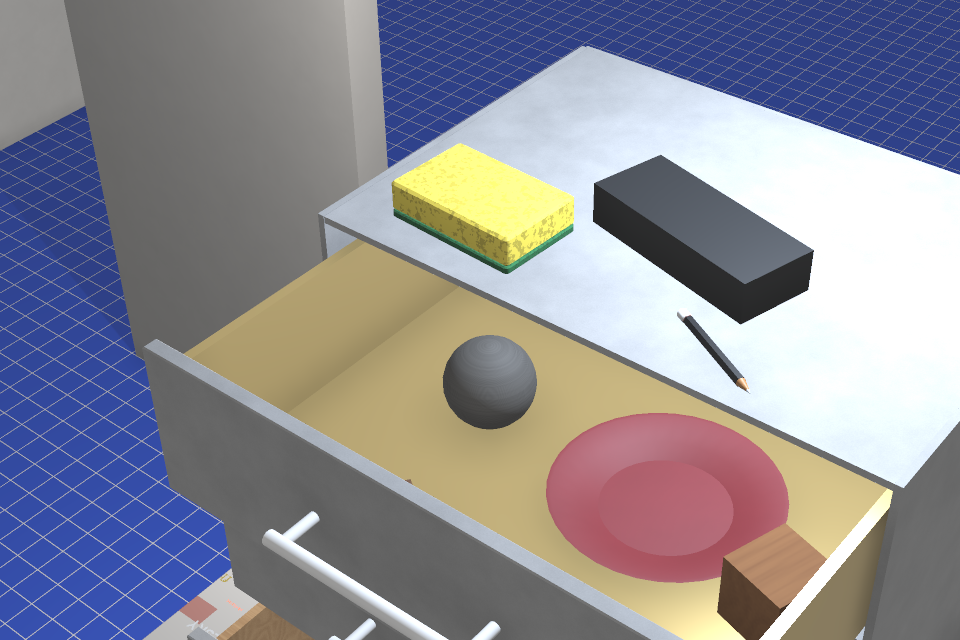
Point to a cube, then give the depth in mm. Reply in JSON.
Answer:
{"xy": [765, 579], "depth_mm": 895}

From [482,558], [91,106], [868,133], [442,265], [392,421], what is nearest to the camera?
[482,558]

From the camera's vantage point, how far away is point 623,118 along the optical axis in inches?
45.86

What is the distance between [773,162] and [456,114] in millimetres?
2822

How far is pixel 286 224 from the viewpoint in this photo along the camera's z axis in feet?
8.323

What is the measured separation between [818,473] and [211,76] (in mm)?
1656

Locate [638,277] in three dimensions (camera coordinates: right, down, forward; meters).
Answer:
(0.105, -0.028, 1.000)

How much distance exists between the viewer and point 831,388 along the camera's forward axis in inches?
35.72

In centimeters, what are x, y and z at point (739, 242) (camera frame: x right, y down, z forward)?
(16.8, -5.0, 97.4)

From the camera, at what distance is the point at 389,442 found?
107.0cm

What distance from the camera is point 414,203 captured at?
3.405 ft

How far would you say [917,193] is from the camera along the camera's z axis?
1.074 m

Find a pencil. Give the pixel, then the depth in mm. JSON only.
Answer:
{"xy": [712, 349], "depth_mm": 929}

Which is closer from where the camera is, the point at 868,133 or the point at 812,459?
the point at 812,459

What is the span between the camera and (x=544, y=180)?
1097 mm

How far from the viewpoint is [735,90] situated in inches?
155.88

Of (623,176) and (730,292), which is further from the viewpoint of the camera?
(623,176)

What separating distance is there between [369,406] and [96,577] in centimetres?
169.2

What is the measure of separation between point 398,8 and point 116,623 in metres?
2.340
